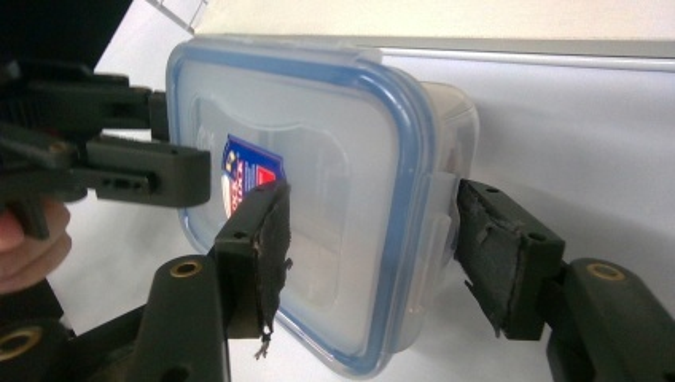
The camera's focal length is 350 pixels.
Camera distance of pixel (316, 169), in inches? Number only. 3.5
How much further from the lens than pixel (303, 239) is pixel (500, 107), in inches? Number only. 2.0
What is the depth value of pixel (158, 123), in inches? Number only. 6.6
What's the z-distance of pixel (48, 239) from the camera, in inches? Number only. 6.6
